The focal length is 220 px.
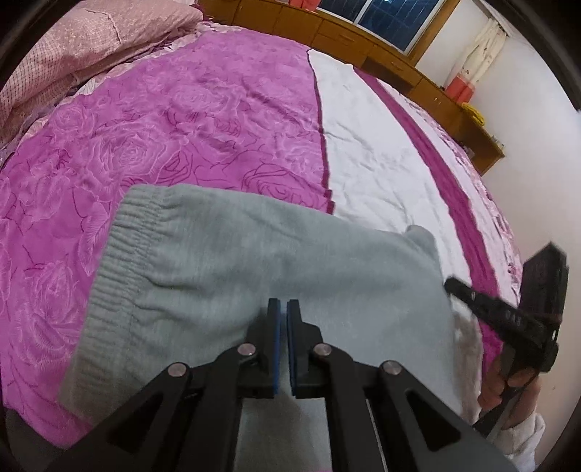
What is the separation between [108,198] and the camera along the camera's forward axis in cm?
12.7

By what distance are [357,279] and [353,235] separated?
0.033 metres

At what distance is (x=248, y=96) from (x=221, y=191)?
26.0 centimetres

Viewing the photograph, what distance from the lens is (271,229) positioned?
0.131 meters

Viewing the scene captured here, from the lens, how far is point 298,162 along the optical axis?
0.771 feet

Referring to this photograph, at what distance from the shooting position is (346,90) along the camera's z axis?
0.481m

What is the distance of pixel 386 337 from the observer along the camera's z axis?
5.49 inches

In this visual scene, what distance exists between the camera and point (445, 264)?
0.810 feet

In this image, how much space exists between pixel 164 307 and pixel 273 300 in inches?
2.19

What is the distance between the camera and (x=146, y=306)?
0.086 m

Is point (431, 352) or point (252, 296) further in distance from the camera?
point (431, 352)

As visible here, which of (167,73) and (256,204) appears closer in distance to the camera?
(256,204)

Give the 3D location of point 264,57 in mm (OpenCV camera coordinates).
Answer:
(-46, -523, 443)

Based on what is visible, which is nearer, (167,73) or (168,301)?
(168,301)

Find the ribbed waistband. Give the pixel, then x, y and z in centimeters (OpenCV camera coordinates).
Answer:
(120,246), at (-7.8, 0.0, 8.8)

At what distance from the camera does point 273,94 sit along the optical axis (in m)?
0.316

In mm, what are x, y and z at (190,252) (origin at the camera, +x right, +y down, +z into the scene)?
(-45, 2, 106)

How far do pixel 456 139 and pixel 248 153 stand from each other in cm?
246.5
